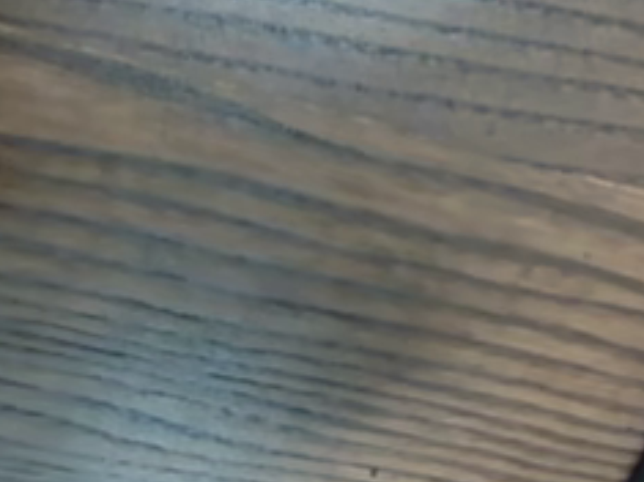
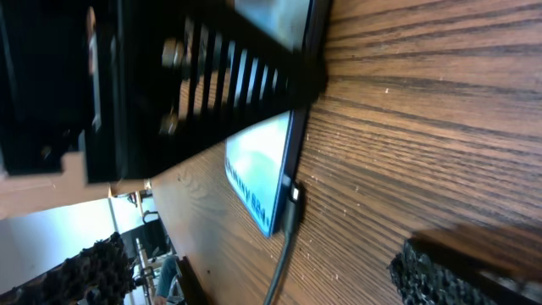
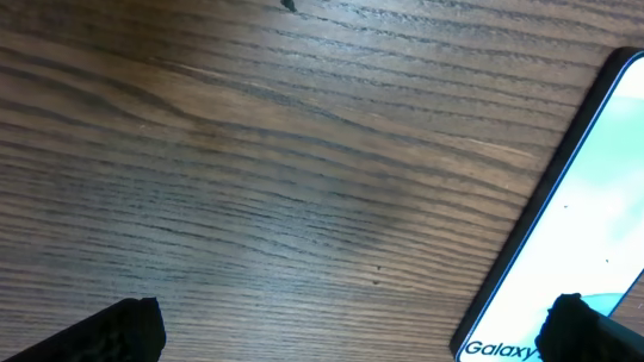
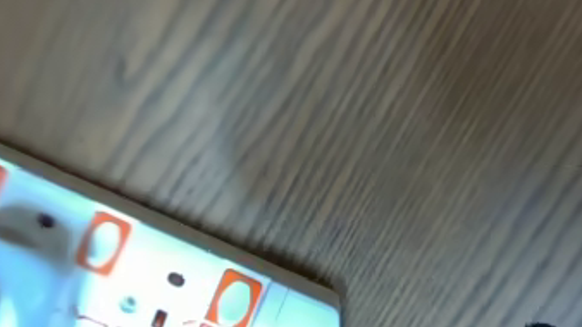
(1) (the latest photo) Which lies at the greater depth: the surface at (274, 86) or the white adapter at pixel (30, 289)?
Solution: The surface at (274, 86).
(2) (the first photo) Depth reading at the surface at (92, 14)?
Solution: 4.7in.
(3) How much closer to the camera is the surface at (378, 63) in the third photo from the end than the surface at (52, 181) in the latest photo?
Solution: 4.5in.
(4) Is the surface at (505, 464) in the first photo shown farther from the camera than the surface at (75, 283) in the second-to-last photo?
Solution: Yes.
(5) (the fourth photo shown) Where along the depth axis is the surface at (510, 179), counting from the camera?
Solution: 8.6in.
